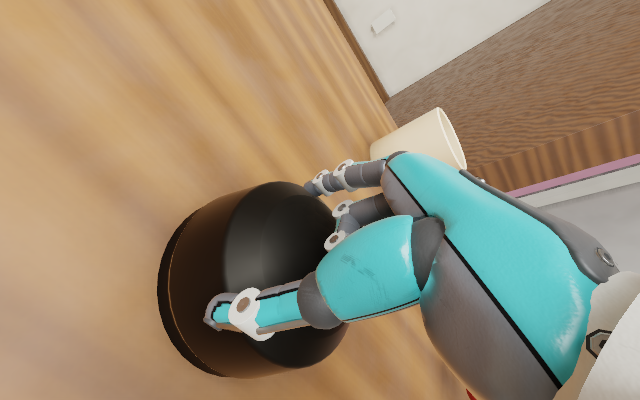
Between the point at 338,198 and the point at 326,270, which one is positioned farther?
the point at 338,198

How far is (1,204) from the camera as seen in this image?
3.40 inches

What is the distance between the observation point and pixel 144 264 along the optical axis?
111 millimetres

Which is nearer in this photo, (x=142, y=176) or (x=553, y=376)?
(x=553, y=376)

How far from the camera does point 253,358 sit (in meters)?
0.094

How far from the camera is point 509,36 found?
228.7 cm

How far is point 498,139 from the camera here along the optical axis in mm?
1279

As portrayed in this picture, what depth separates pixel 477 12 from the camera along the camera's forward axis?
2.536 metres

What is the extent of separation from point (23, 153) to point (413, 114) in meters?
2.461

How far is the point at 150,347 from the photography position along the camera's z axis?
10.3 centimetres

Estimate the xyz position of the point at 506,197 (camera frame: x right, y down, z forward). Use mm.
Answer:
(38, -1, 56)

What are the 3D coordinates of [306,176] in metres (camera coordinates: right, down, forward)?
(-0.011, -0.019, 0.215)

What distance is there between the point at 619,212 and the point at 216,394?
12.557 ft

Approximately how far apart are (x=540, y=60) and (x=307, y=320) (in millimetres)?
2224

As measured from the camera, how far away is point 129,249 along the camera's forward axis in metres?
0.109

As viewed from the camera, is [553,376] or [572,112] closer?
[553,376]

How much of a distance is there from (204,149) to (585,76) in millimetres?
1767

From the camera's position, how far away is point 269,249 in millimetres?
97

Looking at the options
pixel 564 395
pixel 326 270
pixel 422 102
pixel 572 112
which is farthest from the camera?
pixel 422 102

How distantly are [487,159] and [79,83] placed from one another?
1.403 m

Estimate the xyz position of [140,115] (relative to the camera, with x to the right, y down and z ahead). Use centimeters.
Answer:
(-8.6, -4.1, 13.0)

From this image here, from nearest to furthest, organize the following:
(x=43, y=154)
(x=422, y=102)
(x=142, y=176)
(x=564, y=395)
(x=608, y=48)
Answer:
(x=564, y=395)
(x=43, y=154)
(x=142, y=176)
(x=608, y=48)
(x=422, y=102)

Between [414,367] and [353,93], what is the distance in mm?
312
